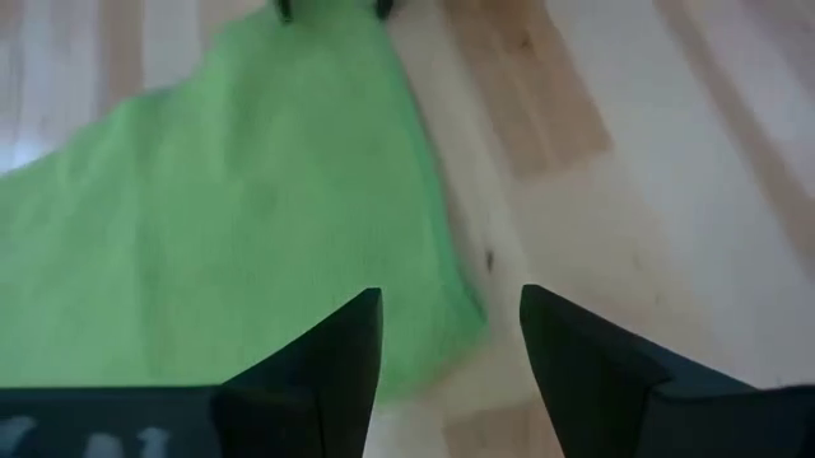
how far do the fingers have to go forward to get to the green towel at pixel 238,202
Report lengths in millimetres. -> 89 mm
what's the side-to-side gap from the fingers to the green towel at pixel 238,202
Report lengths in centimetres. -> 9.1 cm to the left
